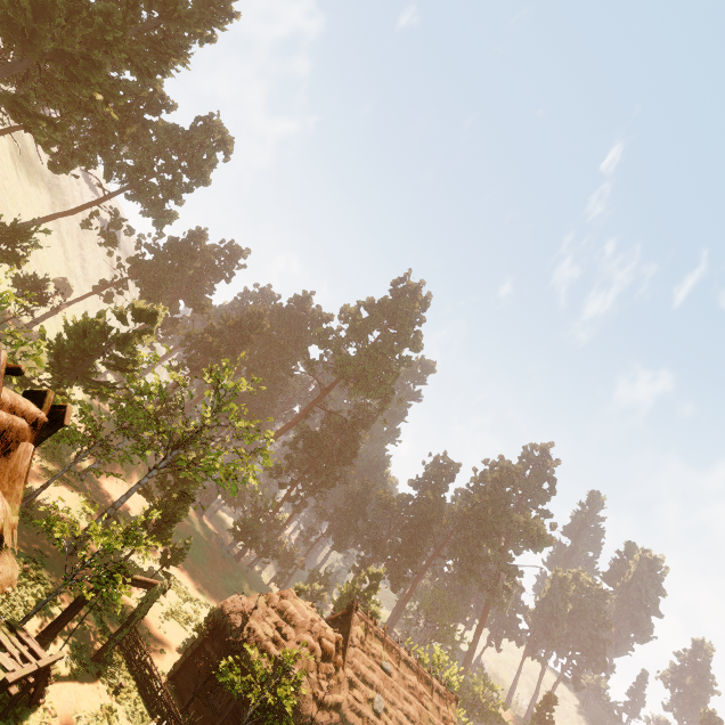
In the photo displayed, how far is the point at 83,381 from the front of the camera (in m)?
28.0

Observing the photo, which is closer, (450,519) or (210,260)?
(210,260)

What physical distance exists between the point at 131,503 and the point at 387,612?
65059mm

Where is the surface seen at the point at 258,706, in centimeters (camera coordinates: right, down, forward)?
(-439, 1447, 1537)

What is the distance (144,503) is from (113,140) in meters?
37.2

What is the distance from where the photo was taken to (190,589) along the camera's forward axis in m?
31.5

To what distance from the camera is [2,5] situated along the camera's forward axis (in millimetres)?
23950

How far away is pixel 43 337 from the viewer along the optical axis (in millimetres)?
25396

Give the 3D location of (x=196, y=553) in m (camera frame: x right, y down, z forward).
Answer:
(-18.43, 21.22, 40.58)

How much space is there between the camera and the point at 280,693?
14295 mm

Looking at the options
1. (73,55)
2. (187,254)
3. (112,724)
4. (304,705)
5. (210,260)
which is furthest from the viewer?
(210,260)

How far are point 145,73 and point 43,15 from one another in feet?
25.0

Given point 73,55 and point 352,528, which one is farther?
point 352,528

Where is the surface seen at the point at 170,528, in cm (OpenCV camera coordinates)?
(-1326, 1145, 2521)

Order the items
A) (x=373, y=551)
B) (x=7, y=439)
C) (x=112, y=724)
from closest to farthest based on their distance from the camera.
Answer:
(x=7, y=439)
(x=112, y=724)
(x=373, y=551)

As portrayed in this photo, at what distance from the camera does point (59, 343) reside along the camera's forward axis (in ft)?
84.3

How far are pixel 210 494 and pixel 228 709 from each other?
124ft

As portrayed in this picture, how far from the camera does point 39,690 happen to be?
1096cm

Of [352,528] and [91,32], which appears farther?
[352,528]

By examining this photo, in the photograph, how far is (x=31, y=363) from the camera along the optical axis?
29.6 meters

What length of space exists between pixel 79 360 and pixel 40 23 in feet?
76.7

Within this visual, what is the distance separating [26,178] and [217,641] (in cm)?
10227

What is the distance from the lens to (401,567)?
61.4 meters
